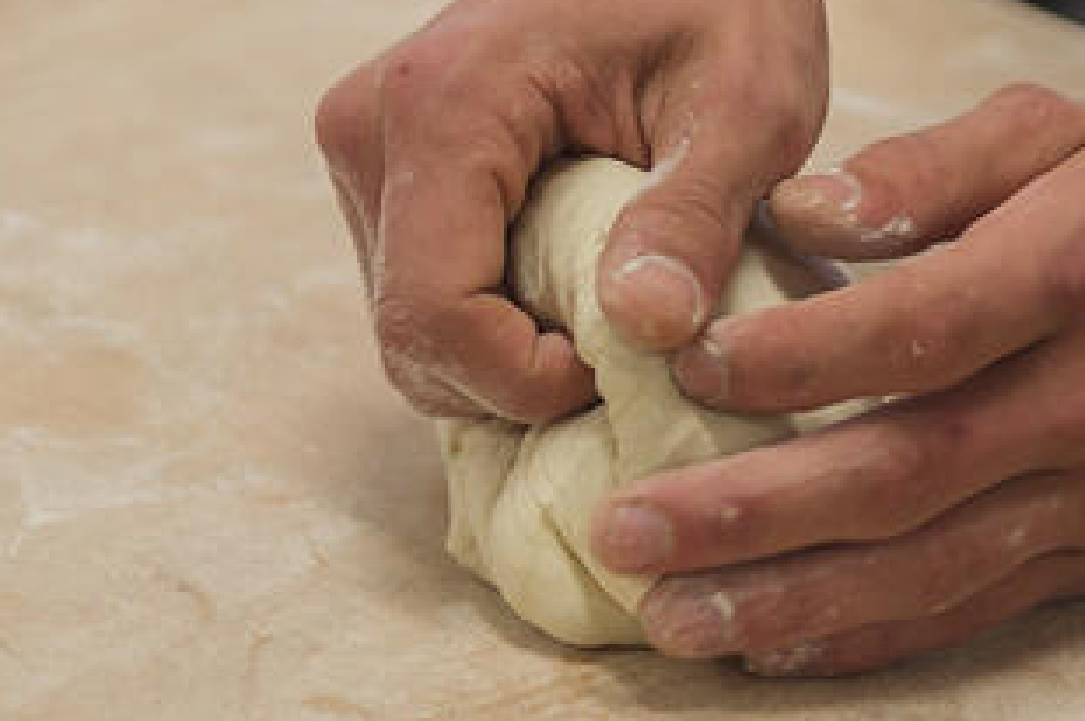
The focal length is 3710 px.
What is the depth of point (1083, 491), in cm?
75.2
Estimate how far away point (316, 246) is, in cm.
90.0
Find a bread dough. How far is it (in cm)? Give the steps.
Pixel: (607, 439)
Edges: (533, 624), (645, 173)
Apparent span = √((645 - 533)² + (624 - 173)²) = 465 px
True span ≈ 9.5 cm
Depth = focal length · true span / apparent span = 3710 · 9.5 / 465 = 75.8 cm
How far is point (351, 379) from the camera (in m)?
0.854
